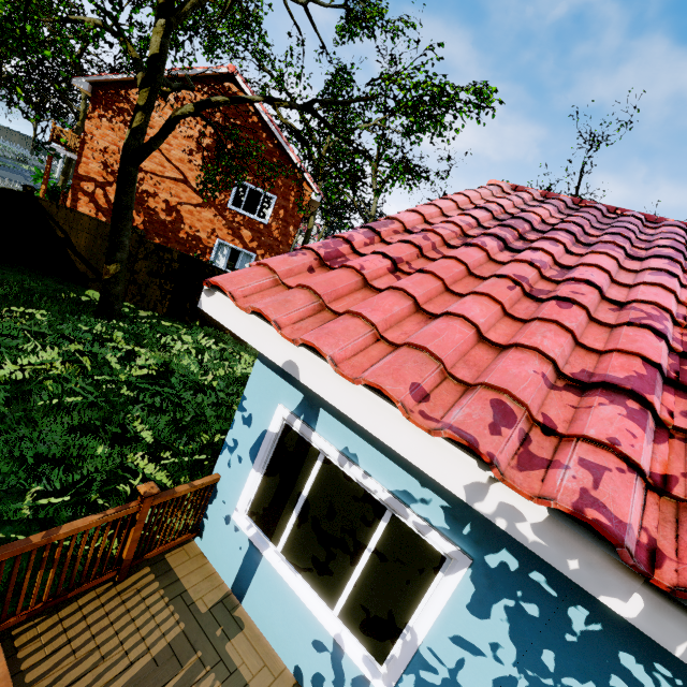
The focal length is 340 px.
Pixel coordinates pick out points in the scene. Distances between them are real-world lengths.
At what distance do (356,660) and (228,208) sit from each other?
57.9 feet

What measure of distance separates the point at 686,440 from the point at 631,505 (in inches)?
30.7

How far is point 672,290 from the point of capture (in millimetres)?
3254

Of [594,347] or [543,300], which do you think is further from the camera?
[543,300]

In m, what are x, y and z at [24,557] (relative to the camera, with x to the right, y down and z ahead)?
(-3.54, 2.38, 3.81)

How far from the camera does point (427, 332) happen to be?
2.46m

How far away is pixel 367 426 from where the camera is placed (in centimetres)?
212

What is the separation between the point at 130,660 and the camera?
2.79 meters

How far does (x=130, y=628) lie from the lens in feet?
9.78

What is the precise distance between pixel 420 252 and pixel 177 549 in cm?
422

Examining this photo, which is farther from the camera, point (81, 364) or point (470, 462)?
point (81, 364)

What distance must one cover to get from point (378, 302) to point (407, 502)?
156 centimetres

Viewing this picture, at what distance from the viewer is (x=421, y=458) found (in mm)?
1935

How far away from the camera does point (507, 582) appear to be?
2.24 metres

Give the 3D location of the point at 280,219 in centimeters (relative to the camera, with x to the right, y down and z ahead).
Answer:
(-315, -623, 1725)

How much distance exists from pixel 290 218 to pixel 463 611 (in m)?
17.4

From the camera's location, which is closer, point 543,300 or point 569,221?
point 543,300

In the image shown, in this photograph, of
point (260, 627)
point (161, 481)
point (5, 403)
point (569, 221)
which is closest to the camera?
point (260, 627)

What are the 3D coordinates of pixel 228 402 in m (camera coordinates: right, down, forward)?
(-3.01, 1.53, 8.96)

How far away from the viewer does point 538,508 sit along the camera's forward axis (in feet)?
5.33

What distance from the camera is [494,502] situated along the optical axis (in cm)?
173

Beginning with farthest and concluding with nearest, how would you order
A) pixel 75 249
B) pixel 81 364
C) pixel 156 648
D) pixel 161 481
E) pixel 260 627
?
pixel 75 249 > pixel 81 364 > pixel 161 481 > pixel 260 627 > pixel 156 648

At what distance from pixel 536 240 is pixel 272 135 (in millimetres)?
15660
